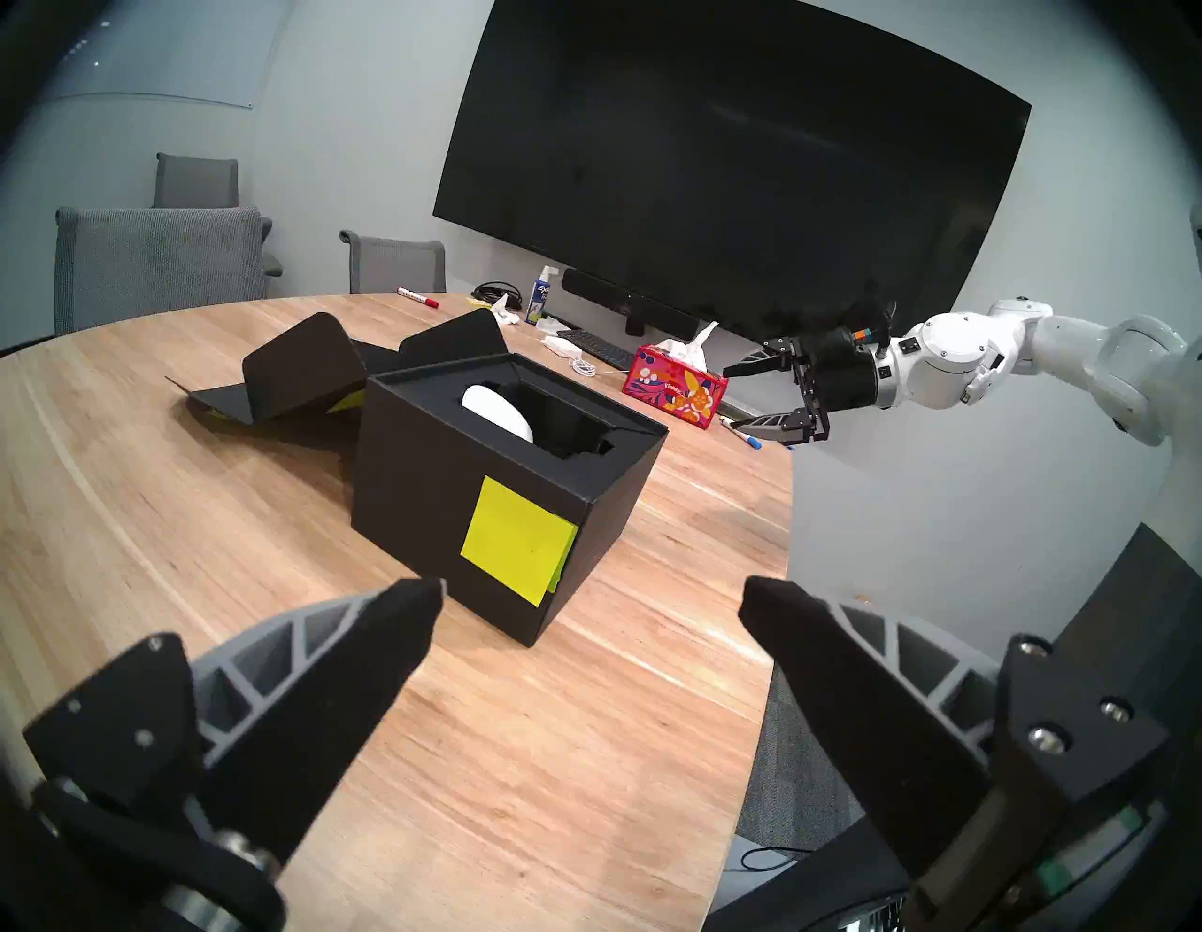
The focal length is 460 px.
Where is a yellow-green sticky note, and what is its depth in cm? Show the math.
Location: (515, 541)
Endpoints: (472, 518), (561, 569)
Size in pixels = sqrt((561 - 472)^2 + (569 - 518)^2) = 103 px
Actual size ≈ 8.3 cm
Depth = focal length * actual size / size in pixels = 460 * 8.3 / 103 = 37.1 cm
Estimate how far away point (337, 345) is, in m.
0.356
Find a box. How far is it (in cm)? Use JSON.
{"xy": [661, 380], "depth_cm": 108.8}
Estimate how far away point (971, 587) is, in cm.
143.6
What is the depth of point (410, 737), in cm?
27.6
